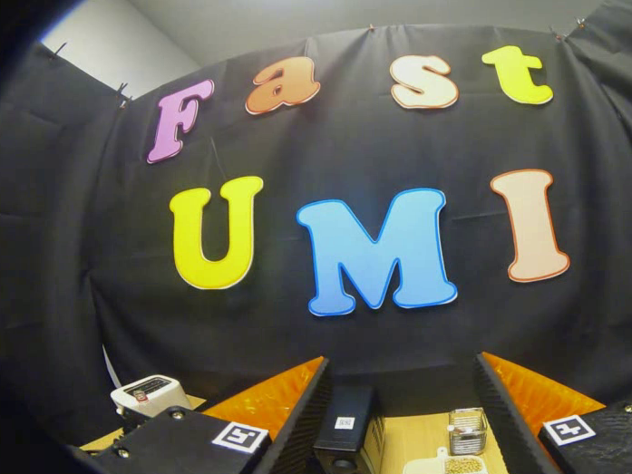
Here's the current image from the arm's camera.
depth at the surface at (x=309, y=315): 66 centimetres
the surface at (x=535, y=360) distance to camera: 50 centimetres
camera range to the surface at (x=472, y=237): 57 centimetres
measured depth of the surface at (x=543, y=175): 52 centimetres
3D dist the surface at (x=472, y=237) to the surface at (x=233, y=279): 59 centimetres
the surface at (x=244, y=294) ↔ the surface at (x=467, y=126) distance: 73 centimetres
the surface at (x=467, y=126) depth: 59 centimetres
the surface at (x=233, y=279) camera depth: 72 centimetres
